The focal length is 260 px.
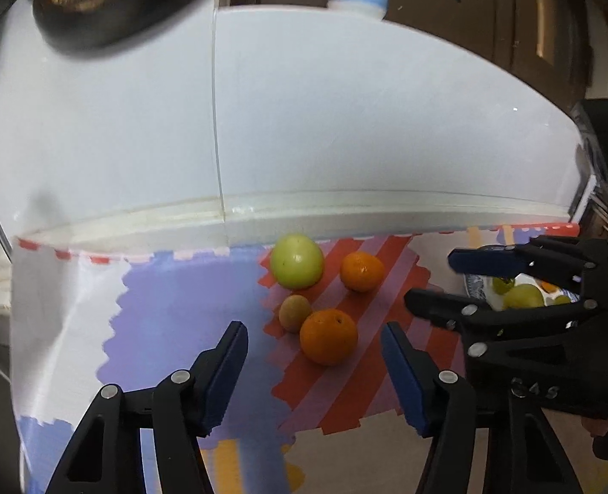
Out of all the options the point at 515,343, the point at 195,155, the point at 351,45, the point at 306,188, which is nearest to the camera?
the point at 515,343

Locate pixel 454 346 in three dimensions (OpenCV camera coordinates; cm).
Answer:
(12.9, 8.4, 18.7)

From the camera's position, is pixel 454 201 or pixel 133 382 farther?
pixel 454 201

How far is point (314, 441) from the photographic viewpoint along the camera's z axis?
0.131m

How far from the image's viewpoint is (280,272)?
222 millimetres

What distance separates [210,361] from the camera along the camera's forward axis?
8.4cm

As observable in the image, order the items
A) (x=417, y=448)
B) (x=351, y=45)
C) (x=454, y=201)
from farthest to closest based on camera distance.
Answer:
(x=454, y=201), (x=351, y=45), (x=417, y=448)

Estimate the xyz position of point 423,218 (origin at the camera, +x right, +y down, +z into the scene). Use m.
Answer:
(0.144, -0.035, 0.292)

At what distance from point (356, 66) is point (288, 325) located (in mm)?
228

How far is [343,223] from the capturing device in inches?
10.88

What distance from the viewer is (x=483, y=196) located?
0.307 m

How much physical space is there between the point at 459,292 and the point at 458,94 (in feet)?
0.711

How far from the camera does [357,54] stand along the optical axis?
0.183m

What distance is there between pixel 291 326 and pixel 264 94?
0.630ft

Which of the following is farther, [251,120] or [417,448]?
[251,120]

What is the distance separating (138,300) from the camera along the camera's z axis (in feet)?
0.697

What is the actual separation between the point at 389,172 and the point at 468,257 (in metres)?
0.146

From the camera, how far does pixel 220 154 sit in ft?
0.731

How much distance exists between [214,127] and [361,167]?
15.0 cm

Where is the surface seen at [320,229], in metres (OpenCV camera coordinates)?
(0.017, -0.019, 0.275)

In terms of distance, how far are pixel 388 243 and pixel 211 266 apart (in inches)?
7.56

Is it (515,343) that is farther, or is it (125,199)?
(125,199)

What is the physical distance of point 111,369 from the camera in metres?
0.153
